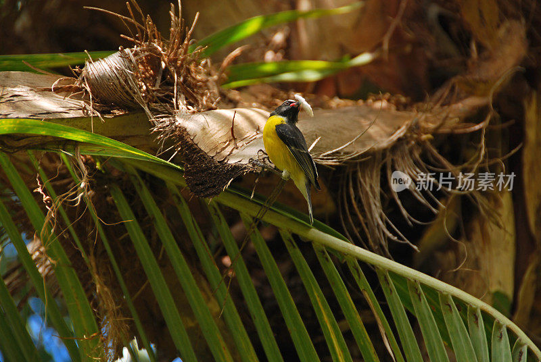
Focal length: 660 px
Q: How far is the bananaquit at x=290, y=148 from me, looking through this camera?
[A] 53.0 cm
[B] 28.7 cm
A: A
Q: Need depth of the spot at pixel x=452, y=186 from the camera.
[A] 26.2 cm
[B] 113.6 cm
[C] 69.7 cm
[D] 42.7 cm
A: C
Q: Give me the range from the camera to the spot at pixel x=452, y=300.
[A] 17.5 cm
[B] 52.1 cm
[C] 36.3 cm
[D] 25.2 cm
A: B
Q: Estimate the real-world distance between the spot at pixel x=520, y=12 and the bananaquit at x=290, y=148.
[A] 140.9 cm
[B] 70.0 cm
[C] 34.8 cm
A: C
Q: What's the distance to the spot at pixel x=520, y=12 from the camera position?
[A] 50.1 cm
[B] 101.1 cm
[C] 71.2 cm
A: C
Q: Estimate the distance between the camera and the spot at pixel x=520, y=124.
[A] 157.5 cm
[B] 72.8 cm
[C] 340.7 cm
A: B
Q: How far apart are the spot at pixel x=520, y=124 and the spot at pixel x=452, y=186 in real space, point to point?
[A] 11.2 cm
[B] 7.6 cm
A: A
